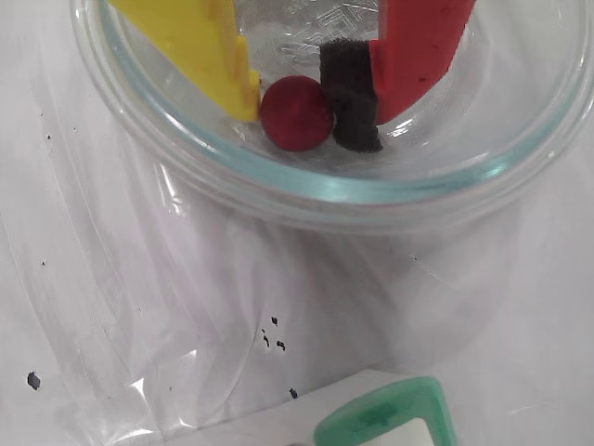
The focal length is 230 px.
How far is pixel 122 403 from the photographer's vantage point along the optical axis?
10.1 centimetres

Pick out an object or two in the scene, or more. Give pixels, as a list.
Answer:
- dark red ball (295, 111)
- glass dish (390, 181)

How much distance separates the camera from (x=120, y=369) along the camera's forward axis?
0.334ft

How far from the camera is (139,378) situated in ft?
0.334

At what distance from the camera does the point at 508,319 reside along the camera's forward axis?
9.8cm

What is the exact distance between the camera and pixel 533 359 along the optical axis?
96 mm

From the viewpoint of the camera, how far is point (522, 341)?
0.317 feet

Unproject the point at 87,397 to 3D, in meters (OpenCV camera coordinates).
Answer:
(-0.092, 0.079, 0.102)

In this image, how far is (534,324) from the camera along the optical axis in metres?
0.096

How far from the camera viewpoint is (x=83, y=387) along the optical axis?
0.102 m
